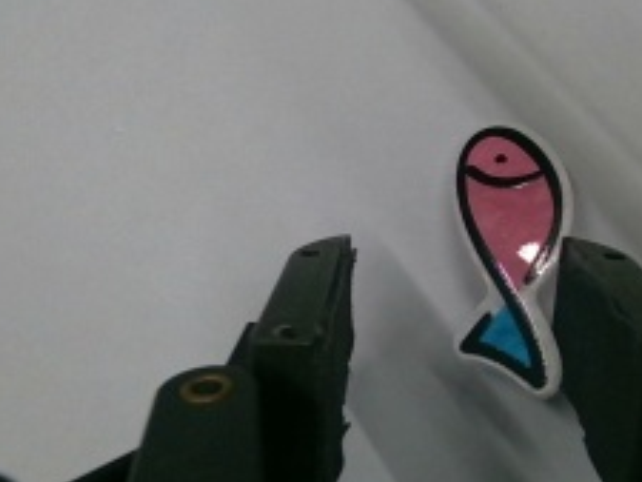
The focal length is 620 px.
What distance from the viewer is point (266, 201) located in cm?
12.9

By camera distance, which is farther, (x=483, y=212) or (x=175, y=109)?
(x=175, y=109)

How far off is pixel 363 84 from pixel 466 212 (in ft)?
0.13

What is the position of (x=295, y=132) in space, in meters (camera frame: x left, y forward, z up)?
(0.005, 0.134, 0.023)

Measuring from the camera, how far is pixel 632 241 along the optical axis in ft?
0.37

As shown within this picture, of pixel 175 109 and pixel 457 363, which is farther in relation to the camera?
pixel 175 109

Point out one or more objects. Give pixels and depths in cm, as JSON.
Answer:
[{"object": "small pink fish-shaped sticker", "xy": [512, 241], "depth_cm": 11.2}]

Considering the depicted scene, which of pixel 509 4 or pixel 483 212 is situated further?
pixel 509 4

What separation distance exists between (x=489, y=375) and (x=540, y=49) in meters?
0.07

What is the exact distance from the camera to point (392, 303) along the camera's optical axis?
116 millimetres

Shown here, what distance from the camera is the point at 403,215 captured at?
12.3 cm

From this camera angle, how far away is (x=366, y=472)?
0.11 m

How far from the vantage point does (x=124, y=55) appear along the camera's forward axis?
0.15 m

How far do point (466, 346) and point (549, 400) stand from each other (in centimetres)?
1.7

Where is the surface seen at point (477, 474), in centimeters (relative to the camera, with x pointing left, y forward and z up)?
(-2.7, 10.2, -4.0)

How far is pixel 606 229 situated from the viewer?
4.51 inches

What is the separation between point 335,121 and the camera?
133mm

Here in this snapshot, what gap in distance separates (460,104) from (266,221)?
0.157 feet
